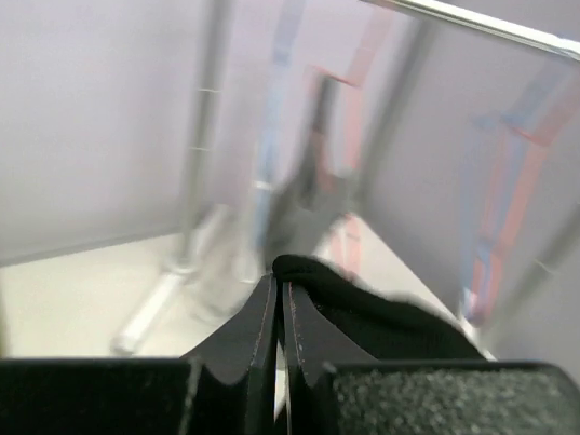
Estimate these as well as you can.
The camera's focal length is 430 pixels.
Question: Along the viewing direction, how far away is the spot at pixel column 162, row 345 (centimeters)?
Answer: 61.4

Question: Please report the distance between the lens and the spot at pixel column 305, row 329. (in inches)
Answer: 3.7

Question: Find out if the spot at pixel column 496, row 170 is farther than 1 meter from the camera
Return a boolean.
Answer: False

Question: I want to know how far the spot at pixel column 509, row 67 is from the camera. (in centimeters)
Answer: 71.6

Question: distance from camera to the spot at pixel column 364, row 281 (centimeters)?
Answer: 82.8

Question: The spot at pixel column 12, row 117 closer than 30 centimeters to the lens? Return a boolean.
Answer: False

